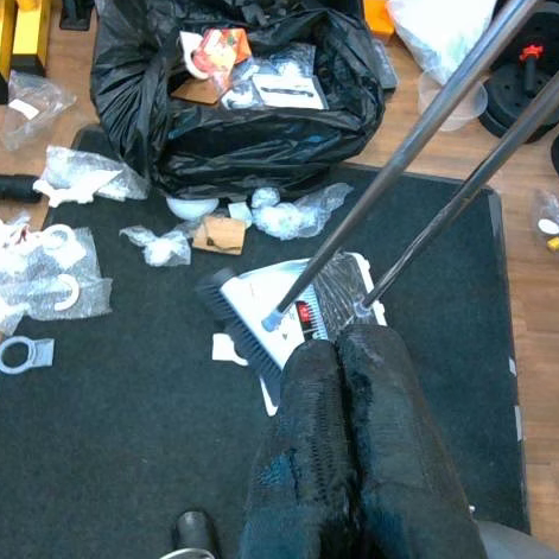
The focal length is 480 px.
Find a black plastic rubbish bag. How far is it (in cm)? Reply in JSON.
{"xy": [196, 150], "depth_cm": 85.2}
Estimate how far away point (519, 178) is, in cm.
110.0
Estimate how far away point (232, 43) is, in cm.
90.4
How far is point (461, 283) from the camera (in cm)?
96.5
